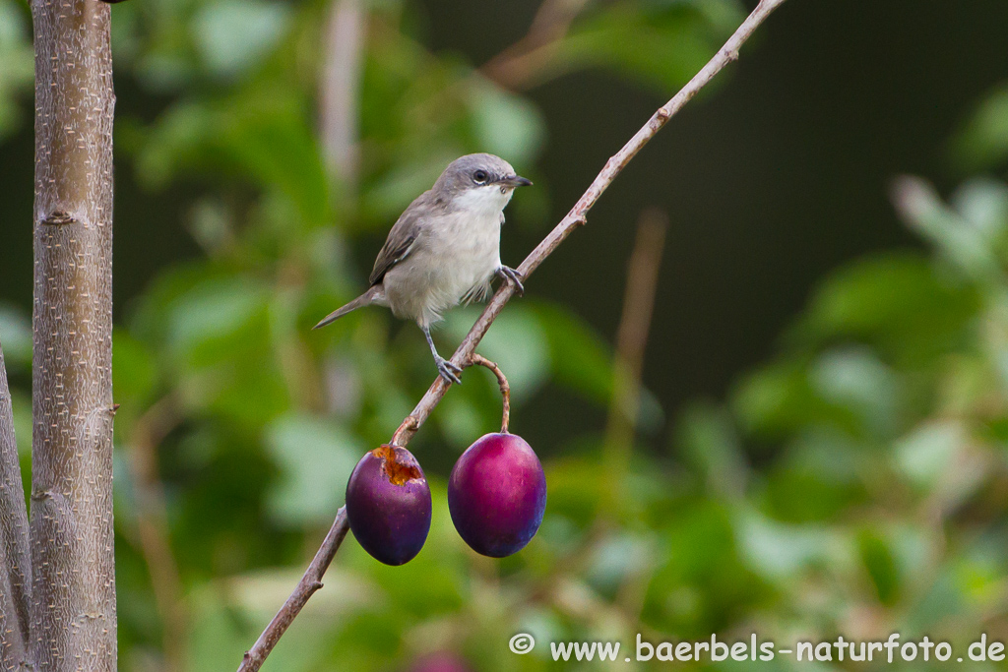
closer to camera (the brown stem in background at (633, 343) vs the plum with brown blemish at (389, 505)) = plum with brown blemish
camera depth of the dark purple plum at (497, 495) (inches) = 19.6
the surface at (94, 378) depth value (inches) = 18.9
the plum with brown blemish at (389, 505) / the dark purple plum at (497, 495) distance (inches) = 1.5
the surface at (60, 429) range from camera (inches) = 18.8
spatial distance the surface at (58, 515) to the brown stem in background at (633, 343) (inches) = 10.4
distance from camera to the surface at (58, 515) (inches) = 18.7
